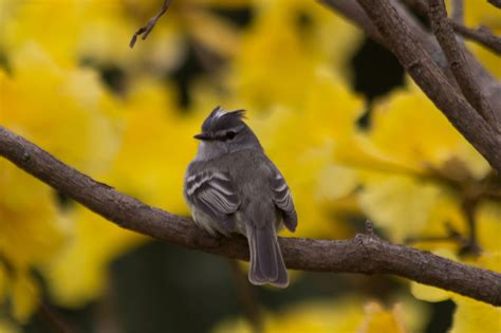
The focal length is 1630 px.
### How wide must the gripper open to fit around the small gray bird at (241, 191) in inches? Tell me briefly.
Something like 2.3 inches.

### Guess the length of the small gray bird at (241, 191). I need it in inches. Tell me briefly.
Roughly 4.3 inches at its longest.

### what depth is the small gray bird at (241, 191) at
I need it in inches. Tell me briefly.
It's roughly 38.5 inches from the lens.

